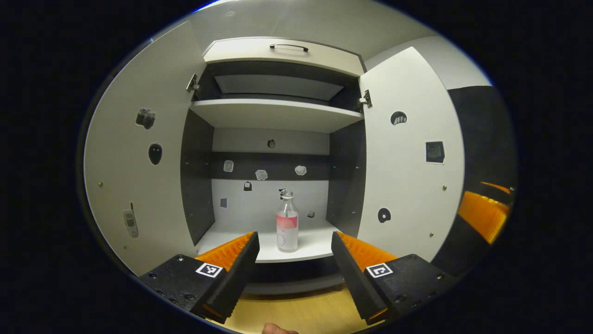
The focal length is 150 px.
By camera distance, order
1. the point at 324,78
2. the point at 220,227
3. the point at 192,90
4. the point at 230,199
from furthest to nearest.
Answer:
the point at 230,199
the point at 220,227
the point at 324,78
the point at 192,90

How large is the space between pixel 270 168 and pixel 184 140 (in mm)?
334

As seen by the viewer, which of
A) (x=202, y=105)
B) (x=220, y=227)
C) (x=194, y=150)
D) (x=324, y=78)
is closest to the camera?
(x=202, y=105)

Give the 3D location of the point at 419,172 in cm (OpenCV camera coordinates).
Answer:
(21.8, 0.7, 19.4)

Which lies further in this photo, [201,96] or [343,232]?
[343,232]

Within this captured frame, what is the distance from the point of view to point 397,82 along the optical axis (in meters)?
0.217

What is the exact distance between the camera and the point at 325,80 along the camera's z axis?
0.415m

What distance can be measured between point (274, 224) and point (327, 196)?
252 millimetres

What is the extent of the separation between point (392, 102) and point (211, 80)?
53.1 centimetres

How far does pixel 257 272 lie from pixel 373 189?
1.675 ft

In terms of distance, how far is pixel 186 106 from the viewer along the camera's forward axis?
0.235 meters

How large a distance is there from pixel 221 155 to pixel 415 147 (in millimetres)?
602

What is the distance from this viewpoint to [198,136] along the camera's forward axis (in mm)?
368

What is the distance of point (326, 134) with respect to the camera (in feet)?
1.942

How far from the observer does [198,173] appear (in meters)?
0.381

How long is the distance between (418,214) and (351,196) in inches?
9.71

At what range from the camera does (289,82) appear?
0.447 metres

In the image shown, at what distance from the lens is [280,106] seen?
0.348 meters

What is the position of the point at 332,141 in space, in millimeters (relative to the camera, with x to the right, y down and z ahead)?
(148, -128, 575)

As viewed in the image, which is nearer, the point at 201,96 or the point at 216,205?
the point at 201,96

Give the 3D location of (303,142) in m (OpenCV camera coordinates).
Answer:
(0.032, -0.119, 0.576)

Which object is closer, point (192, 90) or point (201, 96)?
point (192, 90)

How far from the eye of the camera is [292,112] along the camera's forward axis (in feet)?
1.254
